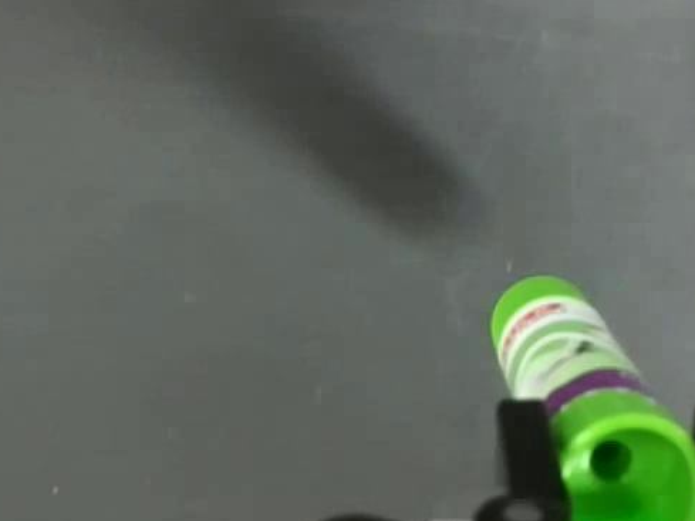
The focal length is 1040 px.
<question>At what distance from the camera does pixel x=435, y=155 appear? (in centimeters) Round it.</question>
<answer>29</answer>
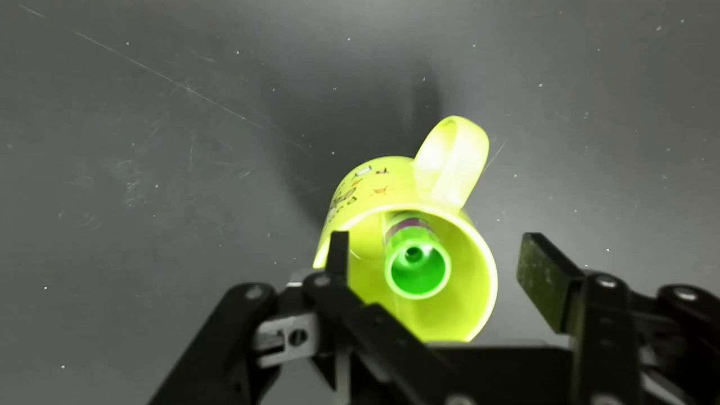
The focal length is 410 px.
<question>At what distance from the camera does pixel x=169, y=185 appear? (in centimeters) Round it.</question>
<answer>27</answer>
